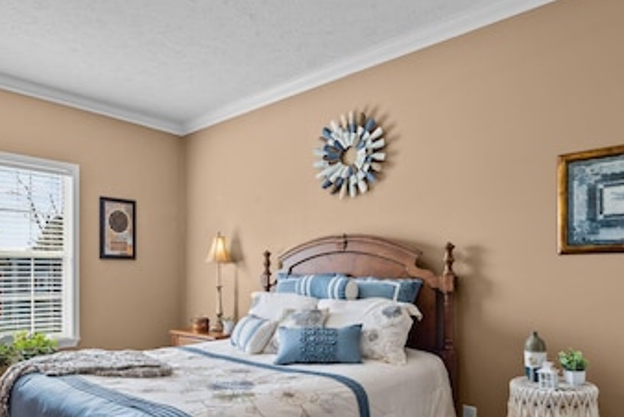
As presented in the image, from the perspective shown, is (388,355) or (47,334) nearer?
(388,355)

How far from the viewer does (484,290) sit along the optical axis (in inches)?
122

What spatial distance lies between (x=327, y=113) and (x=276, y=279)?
4.44 ft

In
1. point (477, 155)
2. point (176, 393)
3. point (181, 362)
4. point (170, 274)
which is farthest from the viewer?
point (170, 274)

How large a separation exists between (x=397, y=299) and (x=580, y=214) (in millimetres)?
1061

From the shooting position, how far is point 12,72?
3.68 metres

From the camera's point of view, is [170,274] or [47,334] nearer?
[47,334]

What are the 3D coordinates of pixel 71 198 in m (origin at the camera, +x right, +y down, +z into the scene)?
(-2.09, -0.09, 4.09)

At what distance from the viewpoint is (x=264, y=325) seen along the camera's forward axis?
10.3 feet

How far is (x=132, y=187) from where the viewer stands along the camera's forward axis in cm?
458

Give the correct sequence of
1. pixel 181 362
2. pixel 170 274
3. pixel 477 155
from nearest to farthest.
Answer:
pixel 181 362 < pixel 477 155 < pixel 170 274

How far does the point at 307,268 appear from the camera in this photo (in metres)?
3.85

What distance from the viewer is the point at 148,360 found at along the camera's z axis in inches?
97.3

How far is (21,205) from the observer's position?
381cm

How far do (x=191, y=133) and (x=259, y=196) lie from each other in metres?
1.25

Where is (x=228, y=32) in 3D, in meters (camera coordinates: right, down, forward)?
(-0.57, -1.12, 3.32)

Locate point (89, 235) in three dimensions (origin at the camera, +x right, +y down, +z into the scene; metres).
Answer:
(-1.98, 0.24, 4.18)

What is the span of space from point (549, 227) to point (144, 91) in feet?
10.4

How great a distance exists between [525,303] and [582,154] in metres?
0.85

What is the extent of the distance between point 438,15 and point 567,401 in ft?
7.56

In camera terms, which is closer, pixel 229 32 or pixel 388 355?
pixel 388 355

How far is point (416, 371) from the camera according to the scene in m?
2.72

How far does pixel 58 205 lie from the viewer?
13.3ft
